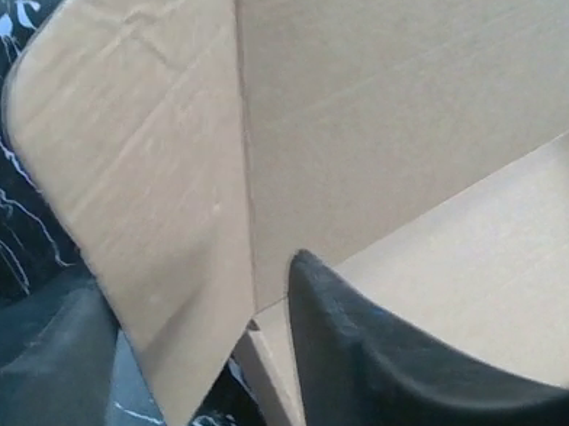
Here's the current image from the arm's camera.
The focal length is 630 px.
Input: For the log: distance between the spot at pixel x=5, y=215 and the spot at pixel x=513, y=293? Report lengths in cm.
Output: Roughly 23 cm.
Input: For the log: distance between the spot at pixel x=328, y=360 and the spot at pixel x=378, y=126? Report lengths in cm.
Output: Roughly 9 cm.
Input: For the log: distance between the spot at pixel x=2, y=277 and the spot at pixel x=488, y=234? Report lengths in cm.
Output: Roughly 21 cm.
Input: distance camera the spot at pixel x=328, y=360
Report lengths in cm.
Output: 10 cm or so.
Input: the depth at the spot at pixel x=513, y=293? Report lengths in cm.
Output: Depth: 31 cm.
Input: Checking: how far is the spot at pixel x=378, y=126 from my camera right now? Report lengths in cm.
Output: About 17 cm.
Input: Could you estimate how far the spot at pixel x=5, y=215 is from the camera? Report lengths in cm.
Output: 24 cm, roughly.
